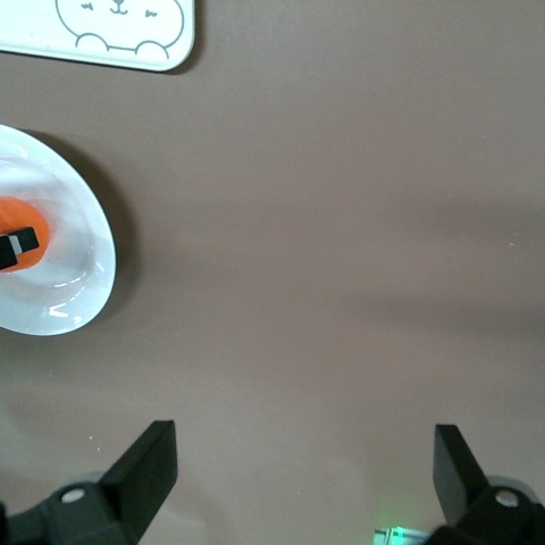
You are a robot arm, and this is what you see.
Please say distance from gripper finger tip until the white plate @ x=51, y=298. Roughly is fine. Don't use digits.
Forty-five centimetres.
